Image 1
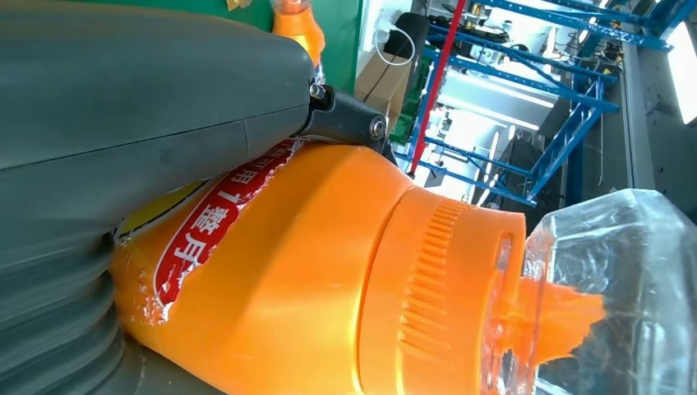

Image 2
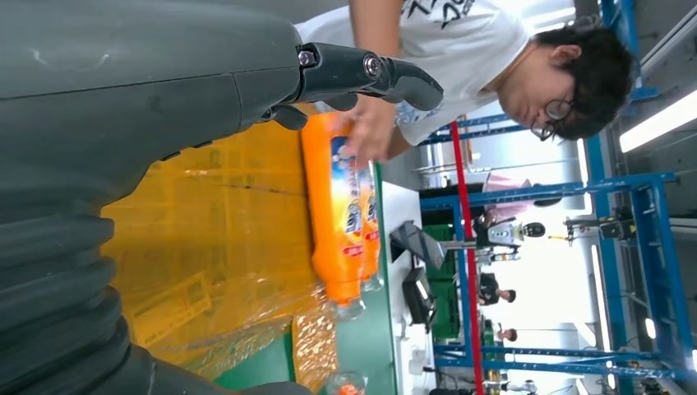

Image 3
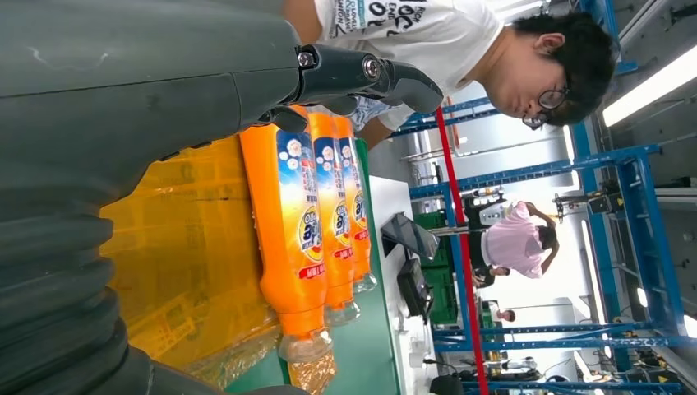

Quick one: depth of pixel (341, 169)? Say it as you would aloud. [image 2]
fifty-two centimetres
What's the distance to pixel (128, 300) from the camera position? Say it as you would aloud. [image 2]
twenty-six centimetres
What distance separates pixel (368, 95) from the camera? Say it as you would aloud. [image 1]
ninety-seven centimetres
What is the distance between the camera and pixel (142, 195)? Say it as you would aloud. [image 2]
twenty-eight centimetres
